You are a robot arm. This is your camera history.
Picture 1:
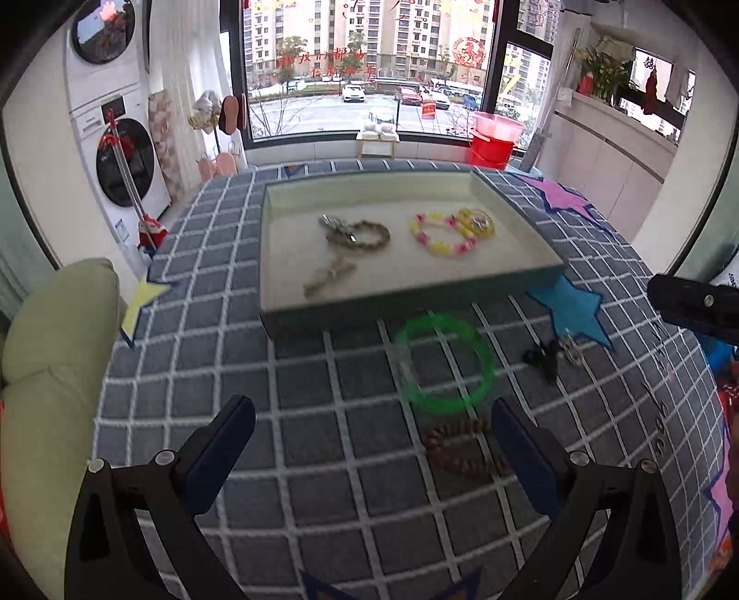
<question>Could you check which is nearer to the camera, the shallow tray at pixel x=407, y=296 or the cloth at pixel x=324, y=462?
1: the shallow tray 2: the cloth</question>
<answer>2</answer>
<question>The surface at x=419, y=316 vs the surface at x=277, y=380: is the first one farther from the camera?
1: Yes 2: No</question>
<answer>1</answer>
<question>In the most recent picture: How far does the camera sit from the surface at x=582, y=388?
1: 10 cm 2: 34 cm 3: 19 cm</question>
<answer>3</answer>
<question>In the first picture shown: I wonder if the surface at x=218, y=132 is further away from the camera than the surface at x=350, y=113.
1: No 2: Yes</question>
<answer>1</answer>
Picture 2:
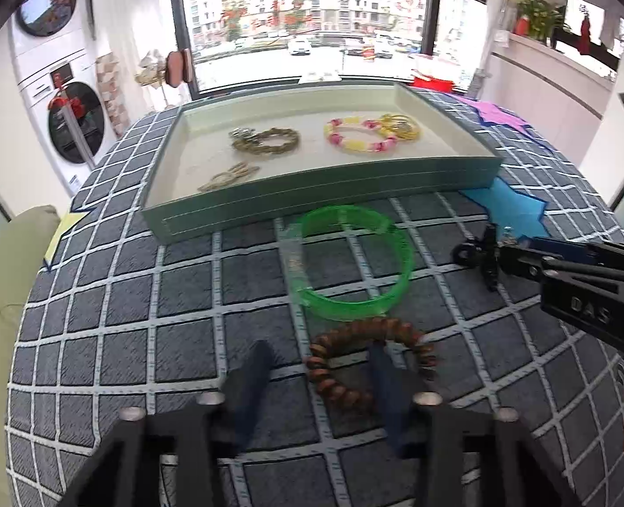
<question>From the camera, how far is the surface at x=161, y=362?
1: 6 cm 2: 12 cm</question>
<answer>2</answer>
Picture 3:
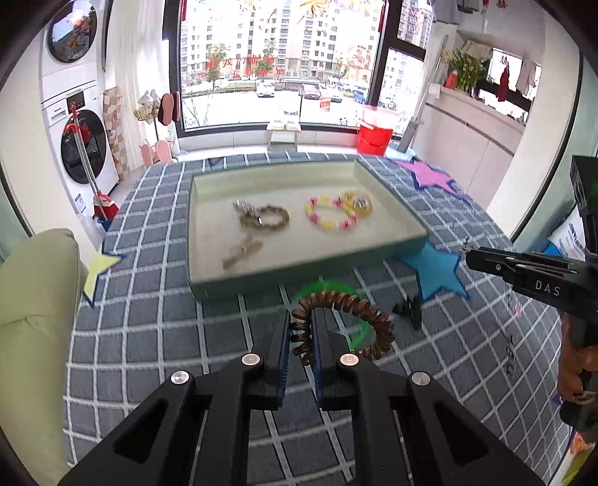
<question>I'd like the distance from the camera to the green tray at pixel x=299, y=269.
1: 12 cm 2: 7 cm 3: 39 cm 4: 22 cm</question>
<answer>4</answer>
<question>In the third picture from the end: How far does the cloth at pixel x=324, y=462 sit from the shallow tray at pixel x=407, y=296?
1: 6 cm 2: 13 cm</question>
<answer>2</answer>
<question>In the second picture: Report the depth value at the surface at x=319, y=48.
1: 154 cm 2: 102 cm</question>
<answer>1</answer>
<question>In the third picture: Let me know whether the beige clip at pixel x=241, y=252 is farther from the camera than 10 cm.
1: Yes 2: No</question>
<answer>1</answer>
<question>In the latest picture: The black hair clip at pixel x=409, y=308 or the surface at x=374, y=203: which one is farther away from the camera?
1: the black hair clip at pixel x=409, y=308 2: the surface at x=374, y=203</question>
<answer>2</answer>
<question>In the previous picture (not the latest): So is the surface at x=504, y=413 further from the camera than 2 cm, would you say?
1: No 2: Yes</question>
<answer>2</answer>
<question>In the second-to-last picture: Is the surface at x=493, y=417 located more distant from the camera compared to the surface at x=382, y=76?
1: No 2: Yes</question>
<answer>1</answer>
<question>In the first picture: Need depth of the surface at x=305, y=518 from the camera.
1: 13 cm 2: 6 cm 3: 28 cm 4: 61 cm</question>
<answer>1</answer>
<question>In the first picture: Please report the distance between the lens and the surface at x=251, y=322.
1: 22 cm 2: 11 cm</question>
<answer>1</answer>
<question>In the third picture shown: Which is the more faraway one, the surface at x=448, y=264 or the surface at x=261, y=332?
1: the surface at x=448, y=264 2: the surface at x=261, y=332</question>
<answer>1</answer>
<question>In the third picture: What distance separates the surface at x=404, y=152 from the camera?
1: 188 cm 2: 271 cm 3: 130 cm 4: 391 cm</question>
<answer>1</answer>
